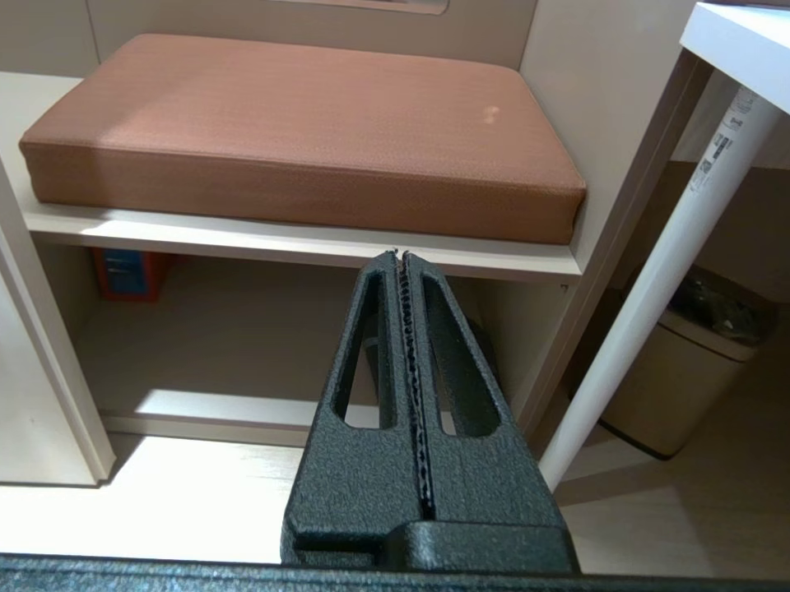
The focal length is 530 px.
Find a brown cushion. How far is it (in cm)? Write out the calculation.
Pixel: (233, 128)
Opposite edges: (45, 113), (567, 156)
Size in pixels = √((567 − 45)² + (156 − 113)²) = 524 px
Real size ≈ 67.3 cm
Depth = focal length × real size / size in pixels = 530 × 67.3 / 524 = 68.1 cm
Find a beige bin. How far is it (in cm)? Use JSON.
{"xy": [690, 360], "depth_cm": 82.2}
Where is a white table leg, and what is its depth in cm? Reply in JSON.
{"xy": [752, 113], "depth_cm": 43.6}
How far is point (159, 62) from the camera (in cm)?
81.9
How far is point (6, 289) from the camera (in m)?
0.578
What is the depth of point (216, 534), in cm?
80.4
